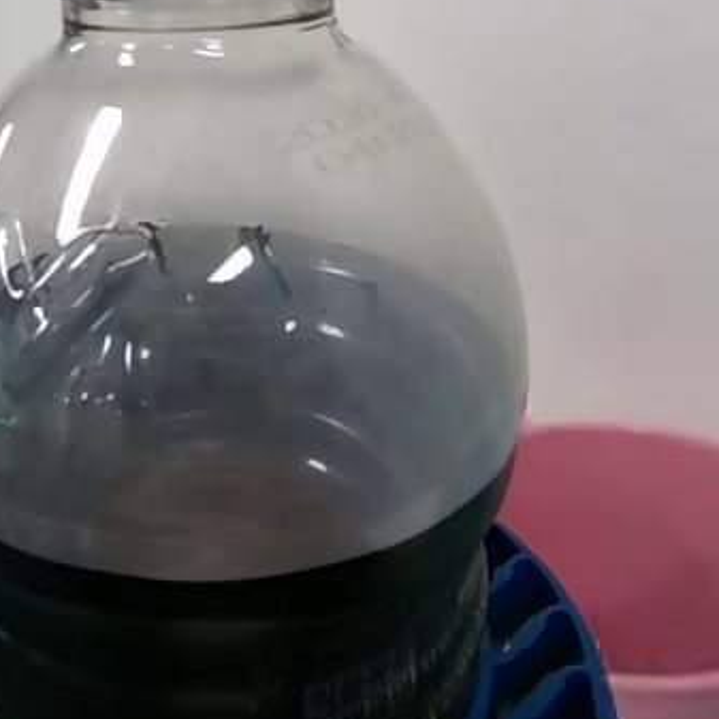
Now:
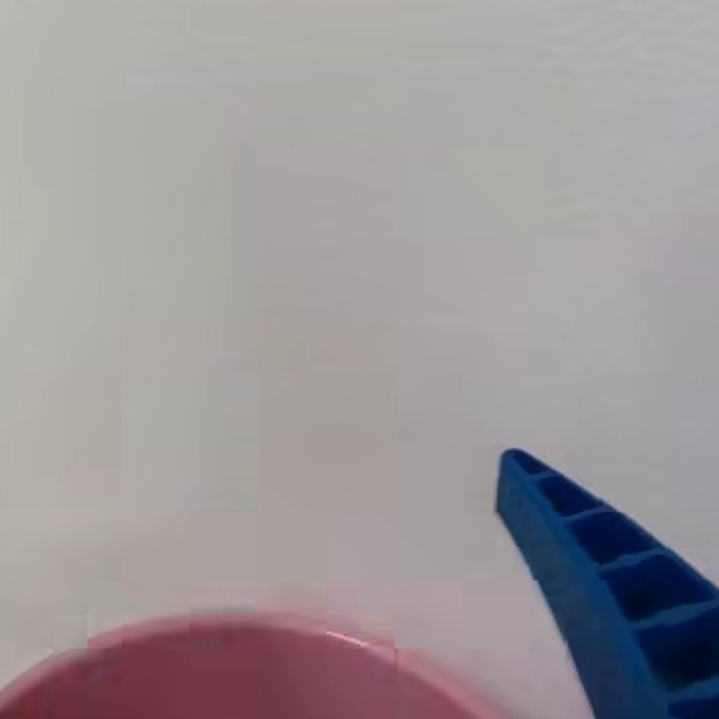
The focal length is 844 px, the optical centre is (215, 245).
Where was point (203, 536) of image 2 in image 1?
[558, 406]
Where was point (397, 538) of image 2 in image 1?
[688, 385]
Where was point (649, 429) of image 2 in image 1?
out of view
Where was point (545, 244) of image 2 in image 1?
out of view
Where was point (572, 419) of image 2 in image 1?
out of view
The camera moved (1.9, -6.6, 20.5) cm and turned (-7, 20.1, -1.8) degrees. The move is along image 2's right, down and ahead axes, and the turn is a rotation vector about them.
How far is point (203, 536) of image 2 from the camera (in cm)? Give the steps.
Same point in image 1: (558, 406)
Lens distortion: small
Without the rotation = (558, 406) rotated by (7, -20.1, 1.8) degrees = (239, 298)
Disparity in y = 298 - 536 = -238 px
Pixels from centre = 298 - 245 = 53 px
Depth = (focal length * move down - pixels from centre * move ahead) / disparity = (844 * (-6.6) - 53 * 20.5) / (-238) = (-5570.4 - 1086.5) / (-238) = -6656.9 / (-238) = 28.0 cm
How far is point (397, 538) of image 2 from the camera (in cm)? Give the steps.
Same point in image 1: (688, 385)
Lens distortion: small
Without the rotation = (688, 385) rotated by (7, -20.1, 1.8) degrees = (345, 278)
Disparity in y = 278 - 538 = -260 px
Pixels from centre = 278 - 245 = 33 px
Depth = (focal length * move down - pixels from centre * move ahead) / disparity = (844 * (-6.6) - 33 * 20.5) / (-260) = (-5570.4 - 676.5) / (-260) = -6246.9 / (-260) = 24.0 cm
